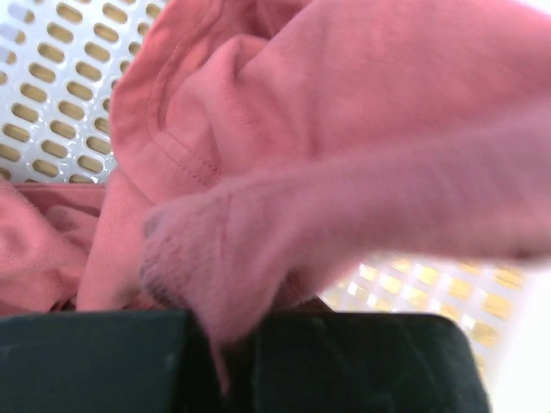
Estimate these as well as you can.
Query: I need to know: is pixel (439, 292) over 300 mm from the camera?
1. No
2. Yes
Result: 1.
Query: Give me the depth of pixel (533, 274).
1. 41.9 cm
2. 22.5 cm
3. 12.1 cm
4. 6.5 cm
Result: 2.
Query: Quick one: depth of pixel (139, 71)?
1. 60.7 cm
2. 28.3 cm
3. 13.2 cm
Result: 3.
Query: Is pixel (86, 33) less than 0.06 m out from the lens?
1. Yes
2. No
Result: 2.
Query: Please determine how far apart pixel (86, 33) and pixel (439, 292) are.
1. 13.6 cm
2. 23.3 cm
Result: 2.
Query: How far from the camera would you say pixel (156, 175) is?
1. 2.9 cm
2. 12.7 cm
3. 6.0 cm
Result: 2.
